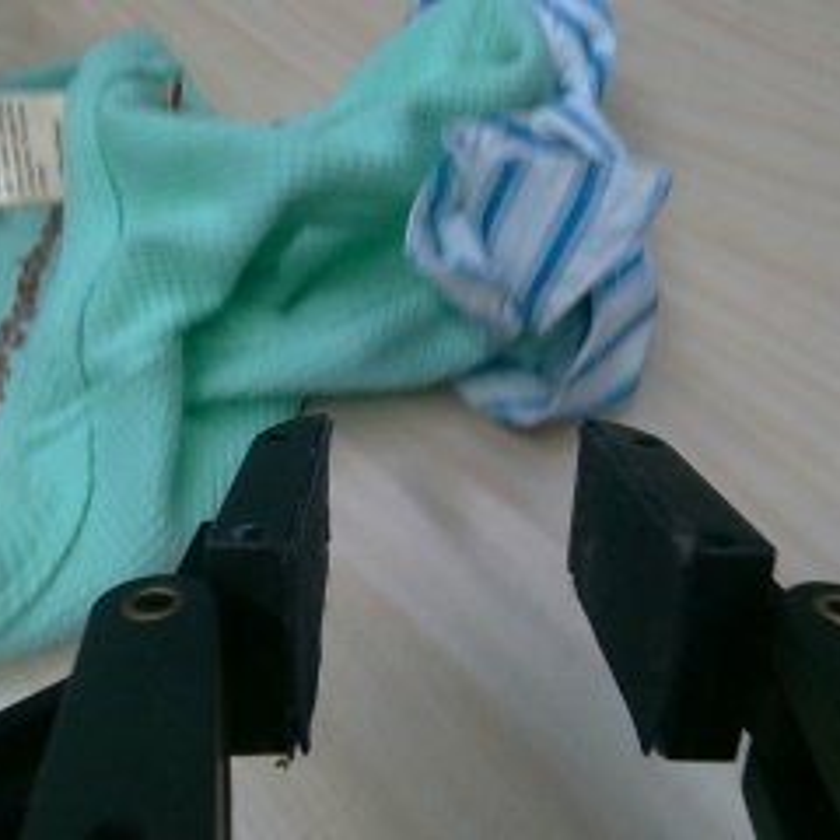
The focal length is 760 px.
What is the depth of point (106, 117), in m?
0.164
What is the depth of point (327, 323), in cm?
16.8
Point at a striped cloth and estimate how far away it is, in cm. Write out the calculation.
Pixel: (540, 201)
Endpoints: (417, 200), (650, 221)
Apparent span = √((650 - 417)² + (221 - 200)²) = 234 px
Actual span ≈ 4.9 cm
Depth = focal length · actual span / apparent span = 760 · 4.9 / 234 = 15.9 cm
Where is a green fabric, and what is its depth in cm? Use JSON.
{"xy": [236, 302], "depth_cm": 17.0}
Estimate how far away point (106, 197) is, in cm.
16.5
